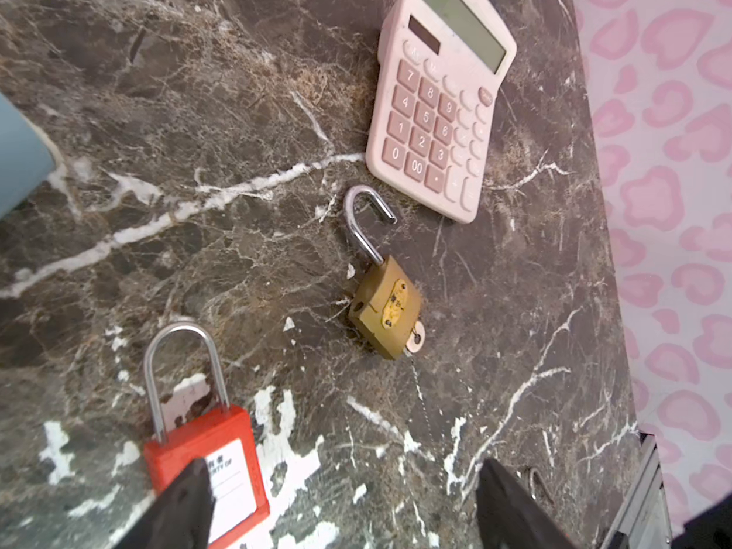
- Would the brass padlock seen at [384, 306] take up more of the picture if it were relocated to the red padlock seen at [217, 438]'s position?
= yes
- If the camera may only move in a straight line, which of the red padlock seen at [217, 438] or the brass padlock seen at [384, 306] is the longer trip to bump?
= the brass padlock
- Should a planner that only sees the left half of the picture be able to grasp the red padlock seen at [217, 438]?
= yes
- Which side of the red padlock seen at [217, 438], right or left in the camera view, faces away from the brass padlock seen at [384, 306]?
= left
